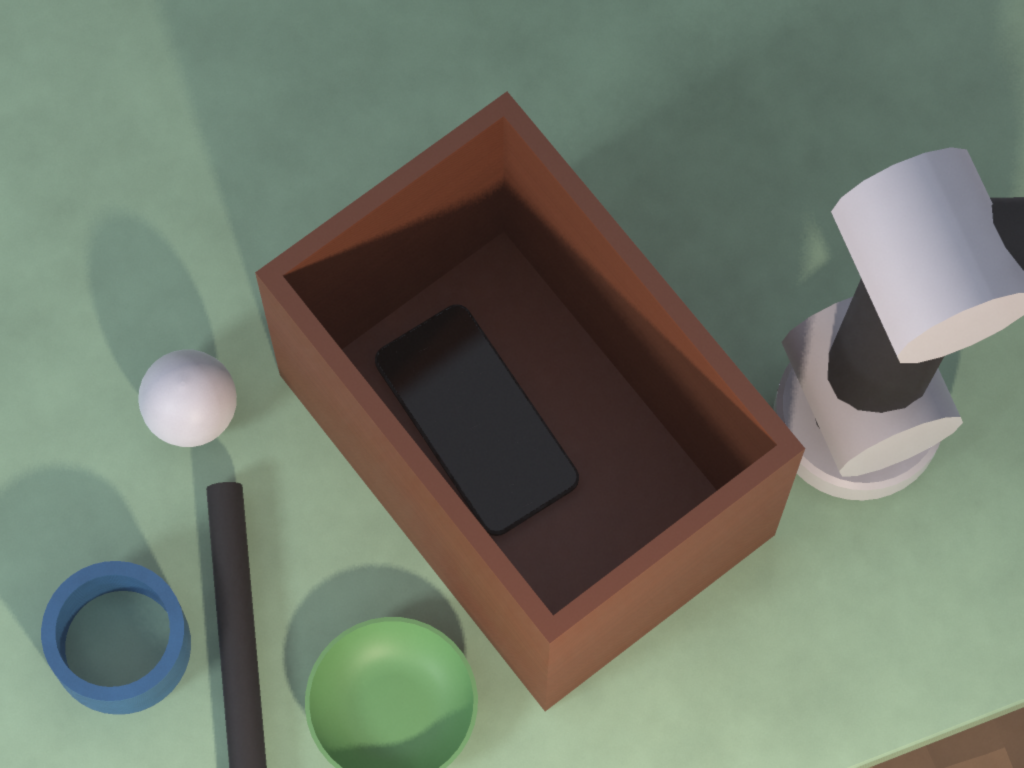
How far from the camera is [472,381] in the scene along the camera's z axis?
210.4 centimetres

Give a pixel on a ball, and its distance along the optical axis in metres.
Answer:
(187, 398), 2.043 metres

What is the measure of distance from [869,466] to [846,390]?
3.31 inches

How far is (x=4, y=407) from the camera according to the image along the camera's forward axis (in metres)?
2.109

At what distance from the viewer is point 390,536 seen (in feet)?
6.835

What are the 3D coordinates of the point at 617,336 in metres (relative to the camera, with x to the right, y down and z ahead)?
(0.071, -0.032, 2.053)

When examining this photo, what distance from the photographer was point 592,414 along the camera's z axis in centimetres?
210.6

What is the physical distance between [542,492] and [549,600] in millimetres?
74

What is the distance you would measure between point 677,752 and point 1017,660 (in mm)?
240

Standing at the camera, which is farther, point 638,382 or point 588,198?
point 638,382

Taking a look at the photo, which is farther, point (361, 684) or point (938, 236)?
point (361, 684)

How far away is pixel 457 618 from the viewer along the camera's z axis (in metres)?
2.067

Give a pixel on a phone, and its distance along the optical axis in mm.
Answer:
(476, 419), 2096 mm

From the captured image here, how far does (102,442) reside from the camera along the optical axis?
6.897 ft

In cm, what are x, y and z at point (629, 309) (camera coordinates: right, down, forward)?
(7.6, -4.8, 197.7)

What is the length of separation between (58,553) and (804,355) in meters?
0.526

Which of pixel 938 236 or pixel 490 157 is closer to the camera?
pixel 938 236

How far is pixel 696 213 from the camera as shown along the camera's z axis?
7.061 ft

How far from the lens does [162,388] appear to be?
6.716ft
